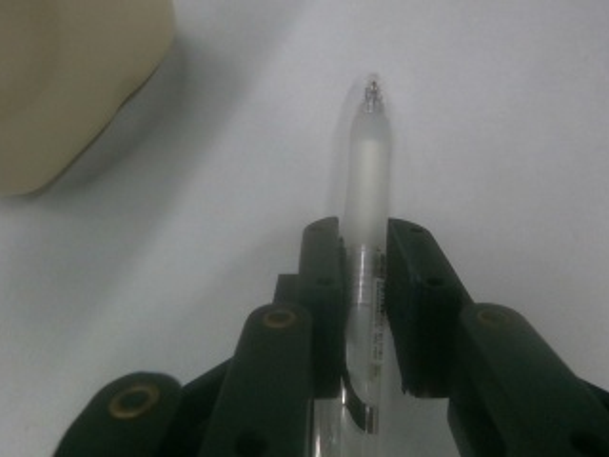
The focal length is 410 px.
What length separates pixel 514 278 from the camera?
0.370 feet

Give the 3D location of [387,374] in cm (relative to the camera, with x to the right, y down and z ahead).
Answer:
(1.8, 3.2, 9.0)

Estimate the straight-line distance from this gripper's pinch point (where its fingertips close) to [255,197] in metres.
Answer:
0.034

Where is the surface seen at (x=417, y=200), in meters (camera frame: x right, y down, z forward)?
(0.033, -0.008, 0.119)

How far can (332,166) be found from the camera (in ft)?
0.400

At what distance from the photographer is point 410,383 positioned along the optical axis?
0.251 feet

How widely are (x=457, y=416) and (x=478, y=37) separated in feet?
0.397

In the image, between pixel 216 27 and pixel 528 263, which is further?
pixel 216 27

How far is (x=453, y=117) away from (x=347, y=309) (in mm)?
75

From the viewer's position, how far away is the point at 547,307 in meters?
0.110

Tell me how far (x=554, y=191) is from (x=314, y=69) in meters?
0.083

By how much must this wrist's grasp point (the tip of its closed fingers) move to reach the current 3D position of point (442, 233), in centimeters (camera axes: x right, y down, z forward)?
(2.4, -0.6, 0.3)

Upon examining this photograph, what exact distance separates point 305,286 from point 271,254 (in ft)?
0.131

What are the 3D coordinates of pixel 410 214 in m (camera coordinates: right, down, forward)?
(0.030, -0.004, 0.118)

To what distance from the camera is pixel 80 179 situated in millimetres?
121

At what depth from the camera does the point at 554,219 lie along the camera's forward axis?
11.7 centimetres

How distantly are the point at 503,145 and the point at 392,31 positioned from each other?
0.052 m

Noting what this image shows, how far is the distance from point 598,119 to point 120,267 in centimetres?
15.1

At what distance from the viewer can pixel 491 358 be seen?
5.9 centimetres

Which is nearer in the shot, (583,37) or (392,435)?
(392,435)

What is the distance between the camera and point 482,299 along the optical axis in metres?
0.111

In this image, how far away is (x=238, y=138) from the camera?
0.125 meters

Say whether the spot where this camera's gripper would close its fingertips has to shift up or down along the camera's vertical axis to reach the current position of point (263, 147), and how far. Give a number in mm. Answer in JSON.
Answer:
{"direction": "up", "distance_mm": 32}

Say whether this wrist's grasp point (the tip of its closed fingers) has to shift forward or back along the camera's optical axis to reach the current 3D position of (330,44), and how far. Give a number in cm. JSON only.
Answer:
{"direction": "forward", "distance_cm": 2.1}

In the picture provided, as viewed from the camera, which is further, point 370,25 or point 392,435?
point 370,25
